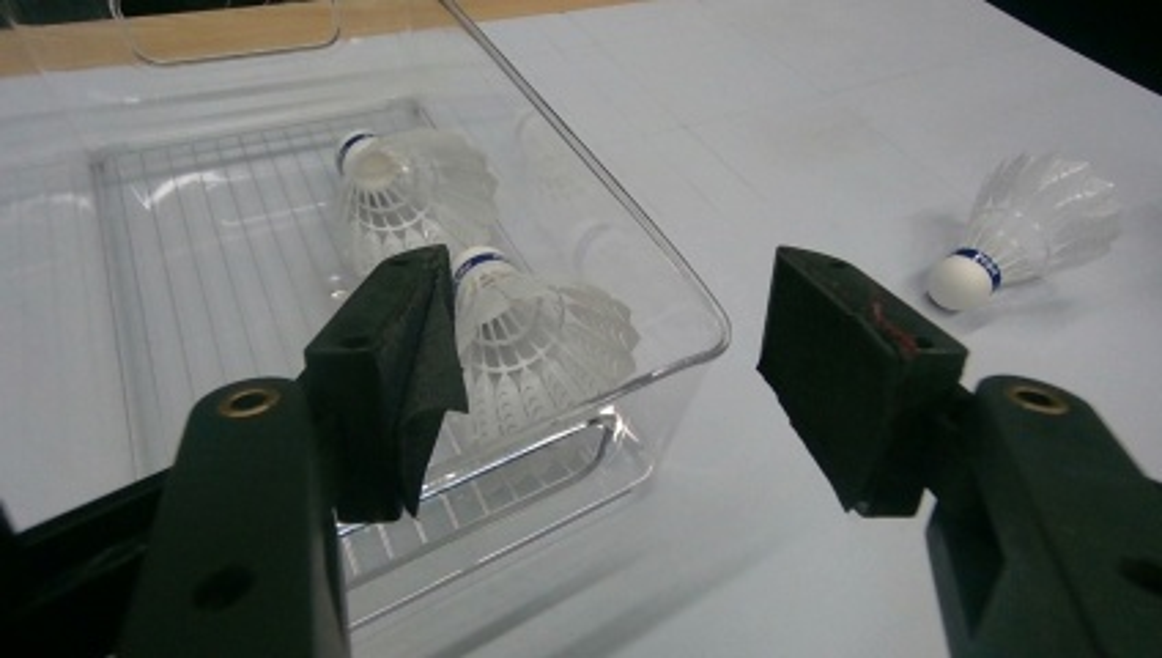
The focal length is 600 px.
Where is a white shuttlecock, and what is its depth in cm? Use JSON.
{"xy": [1042, 220], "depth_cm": 26.5}
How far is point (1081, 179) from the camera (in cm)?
26.3
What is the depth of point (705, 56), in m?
0.41
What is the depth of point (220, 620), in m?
0.05
